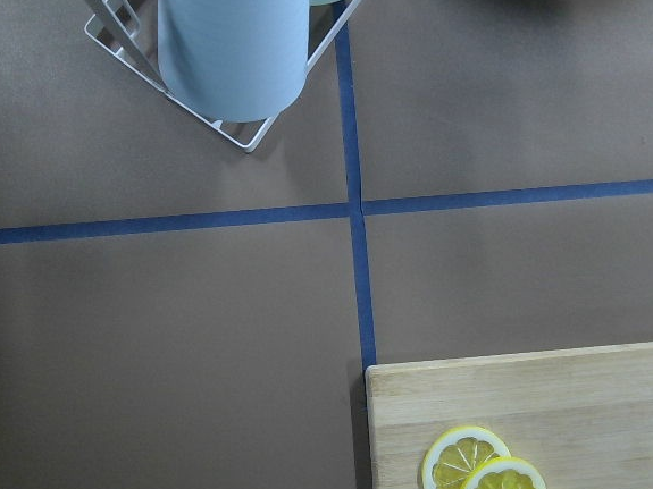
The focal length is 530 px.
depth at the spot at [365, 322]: 13.9 inches
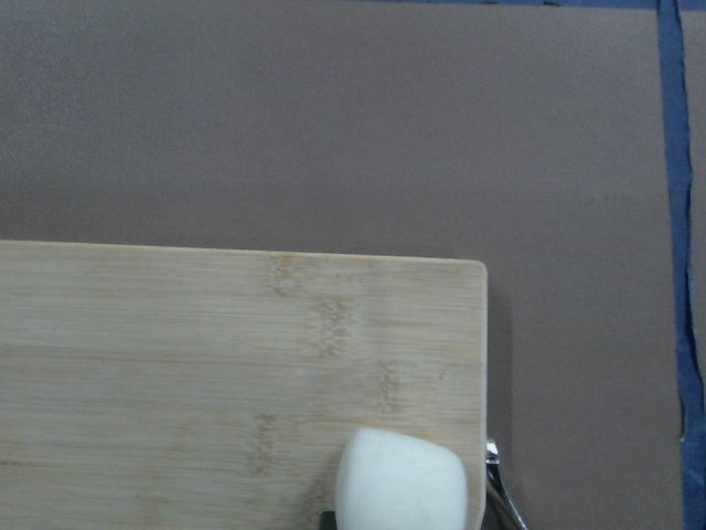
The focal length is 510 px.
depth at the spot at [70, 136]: 7.7 inches
